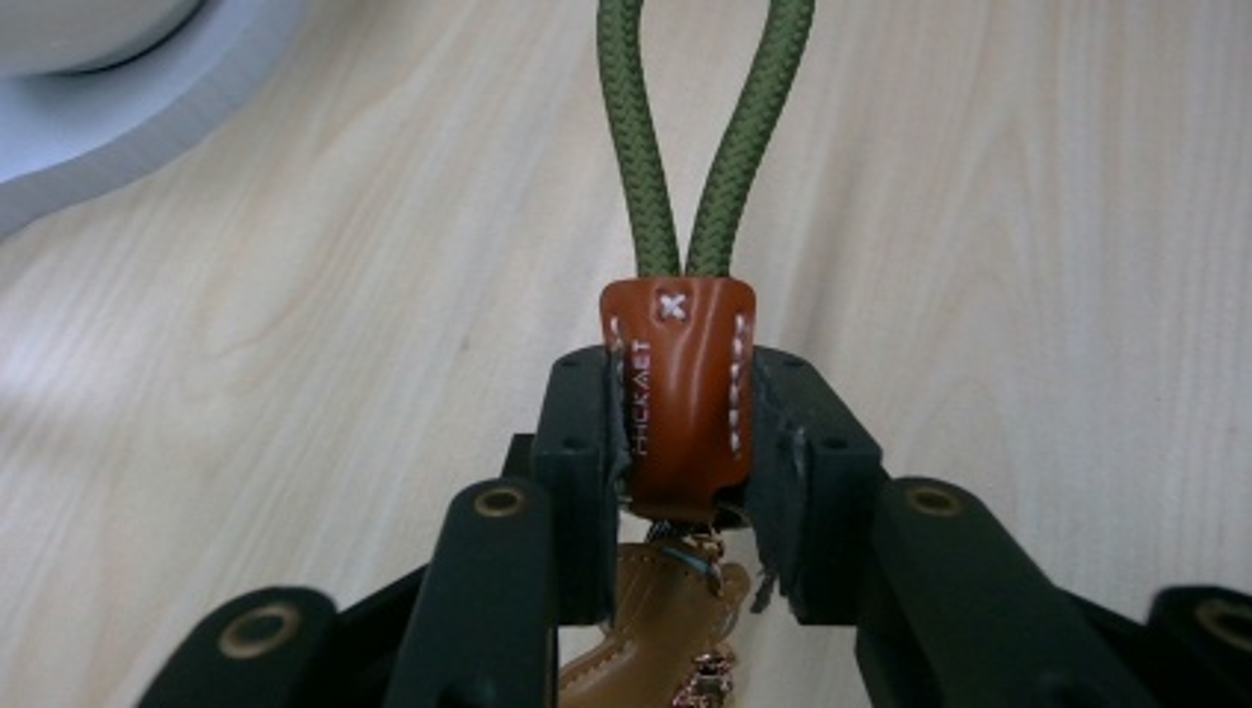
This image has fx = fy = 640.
At full length, the tan leather charm @ [674, 320] measures close to 3.6 cm.
To fit around the tan leather charm @ [674, 320], the fingers should spread 1.9 cm.
From the viewpoint of this photo, the tan leather charm @ [674, 320] is 9.4 cm away.
